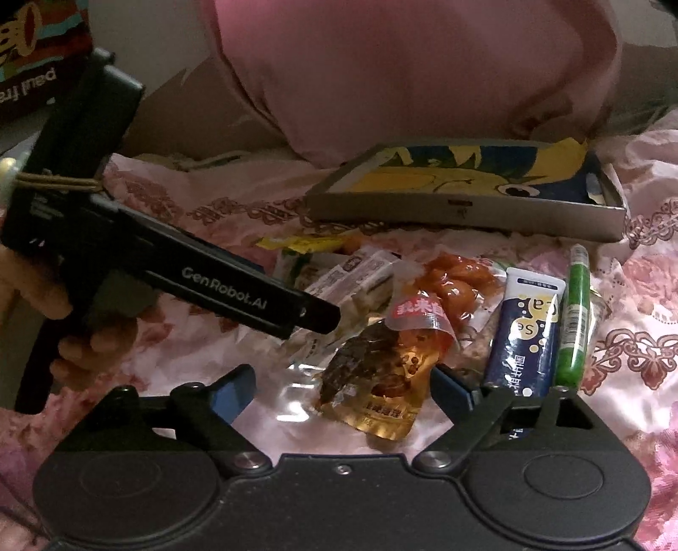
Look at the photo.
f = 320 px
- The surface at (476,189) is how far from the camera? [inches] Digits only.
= 14.1
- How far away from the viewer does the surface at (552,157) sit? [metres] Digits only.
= 0.366
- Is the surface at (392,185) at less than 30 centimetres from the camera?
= No
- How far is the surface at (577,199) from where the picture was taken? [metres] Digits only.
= 0.282
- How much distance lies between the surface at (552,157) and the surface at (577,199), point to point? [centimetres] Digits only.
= 13.1
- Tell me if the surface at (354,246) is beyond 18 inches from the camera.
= No
